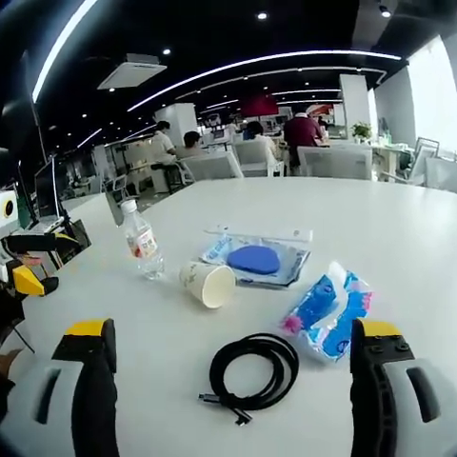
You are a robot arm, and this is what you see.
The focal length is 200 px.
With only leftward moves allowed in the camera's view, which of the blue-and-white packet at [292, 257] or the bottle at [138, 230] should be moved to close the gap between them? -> the blue-and-white packet
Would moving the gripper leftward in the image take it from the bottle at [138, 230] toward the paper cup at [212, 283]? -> no
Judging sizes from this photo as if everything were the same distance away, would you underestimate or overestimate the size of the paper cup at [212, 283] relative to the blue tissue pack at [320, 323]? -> underestimate
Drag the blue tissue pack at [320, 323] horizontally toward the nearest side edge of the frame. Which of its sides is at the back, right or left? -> left
